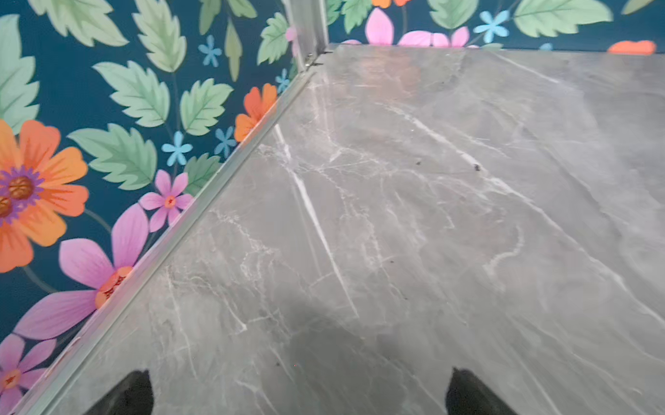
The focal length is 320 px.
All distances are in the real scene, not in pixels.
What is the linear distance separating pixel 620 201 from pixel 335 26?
1.197ft

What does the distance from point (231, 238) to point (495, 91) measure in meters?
0.263

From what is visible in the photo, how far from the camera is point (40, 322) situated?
23.2 cm

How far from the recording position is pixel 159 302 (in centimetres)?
21.3

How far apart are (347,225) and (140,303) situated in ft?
0.506

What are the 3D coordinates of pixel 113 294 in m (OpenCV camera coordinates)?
(-0.198, 0.073, 0.273)

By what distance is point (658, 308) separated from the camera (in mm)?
178

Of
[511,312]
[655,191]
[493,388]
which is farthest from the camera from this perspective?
[655,191]

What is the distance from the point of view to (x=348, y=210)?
24.2cm

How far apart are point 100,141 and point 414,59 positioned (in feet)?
1.043

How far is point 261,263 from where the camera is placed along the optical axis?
223 mm

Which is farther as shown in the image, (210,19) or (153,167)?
(210,19)

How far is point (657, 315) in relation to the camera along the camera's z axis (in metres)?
0.176

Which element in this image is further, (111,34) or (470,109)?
(470,109)

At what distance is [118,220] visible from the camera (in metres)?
0.273

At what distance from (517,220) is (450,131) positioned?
9.5 centimetres

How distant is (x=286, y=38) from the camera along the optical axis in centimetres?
43.7

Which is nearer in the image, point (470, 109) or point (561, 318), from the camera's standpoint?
point (561, 318)

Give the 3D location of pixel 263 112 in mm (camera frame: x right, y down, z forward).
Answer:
(-95, -120, 427)

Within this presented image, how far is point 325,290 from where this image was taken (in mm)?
204

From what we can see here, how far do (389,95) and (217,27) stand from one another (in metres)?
0.191

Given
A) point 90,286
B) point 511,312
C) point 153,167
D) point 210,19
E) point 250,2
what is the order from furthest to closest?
point 250,2
point 210,19
point 153,167
point 90,286
point 511,312

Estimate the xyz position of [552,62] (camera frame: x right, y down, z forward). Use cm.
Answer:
(20.3, -12.6, 32.3)
